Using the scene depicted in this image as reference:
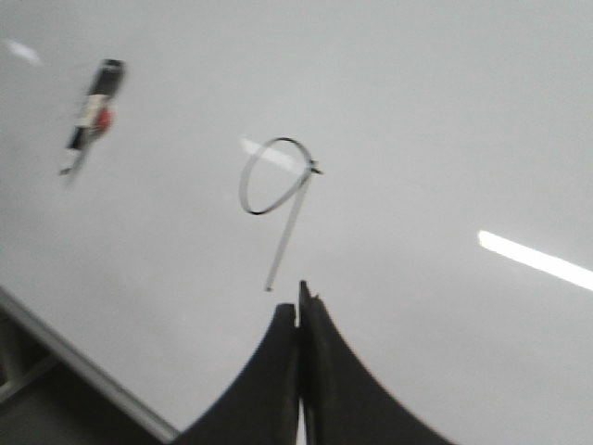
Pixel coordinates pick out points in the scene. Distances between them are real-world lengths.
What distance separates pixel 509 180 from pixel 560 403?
0.160 metres

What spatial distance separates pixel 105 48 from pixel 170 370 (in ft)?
1.231

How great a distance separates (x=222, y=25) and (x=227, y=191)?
0.177 meters

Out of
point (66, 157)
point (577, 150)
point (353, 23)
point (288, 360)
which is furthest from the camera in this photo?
point (66, 157)

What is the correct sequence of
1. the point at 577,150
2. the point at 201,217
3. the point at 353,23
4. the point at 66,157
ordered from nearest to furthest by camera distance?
the point at 577,150 → the point at 353,23 → the point at 201,217 → the point at 66,157

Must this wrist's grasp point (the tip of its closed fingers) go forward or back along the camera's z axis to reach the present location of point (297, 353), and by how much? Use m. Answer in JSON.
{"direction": "back", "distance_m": 0.028}

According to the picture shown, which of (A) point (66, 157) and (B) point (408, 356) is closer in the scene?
(B) point (408, 356)

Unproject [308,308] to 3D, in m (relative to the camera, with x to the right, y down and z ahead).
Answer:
(0.003, 0.023, 0.108)

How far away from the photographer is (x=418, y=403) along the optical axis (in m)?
0.354

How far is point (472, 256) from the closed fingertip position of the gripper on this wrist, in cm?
27.0

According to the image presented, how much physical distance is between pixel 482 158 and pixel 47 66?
0.530m

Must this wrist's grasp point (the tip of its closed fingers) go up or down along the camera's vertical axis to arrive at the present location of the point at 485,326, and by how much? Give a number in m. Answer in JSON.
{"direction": "down", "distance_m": 0.053}

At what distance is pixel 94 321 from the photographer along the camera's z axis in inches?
19.74

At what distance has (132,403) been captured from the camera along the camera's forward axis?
0.460 metres

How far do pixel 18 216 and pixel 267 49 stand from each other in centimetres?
37.6

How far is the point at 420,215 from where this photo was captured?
372 mm

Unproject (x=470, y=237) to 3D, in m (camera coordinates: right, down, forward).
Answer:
(0.136, 0.020, 0.353)

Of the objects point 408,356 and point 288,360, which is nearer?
point 288,360

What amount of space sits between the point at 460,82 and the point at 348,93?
94mm

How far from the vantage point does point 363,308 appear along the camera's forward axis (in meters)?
0.383

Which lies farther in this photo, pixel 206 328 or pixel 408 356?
pixel 206 328

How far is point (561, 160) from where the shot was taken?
335 millimetres

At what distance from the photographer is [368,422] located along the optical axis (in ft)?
0.214

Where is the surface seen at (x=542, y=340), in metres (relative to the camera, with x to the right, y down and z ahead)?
(0.175, 0.091, 0.324)

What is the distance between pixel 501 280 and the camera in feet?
1.115

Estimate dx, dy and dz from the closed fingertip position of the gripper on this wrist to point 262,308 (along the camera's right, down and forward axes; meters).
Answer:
(-0.032, 0.057, 0.306)

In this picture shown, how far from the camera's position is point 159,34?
0.514 metres
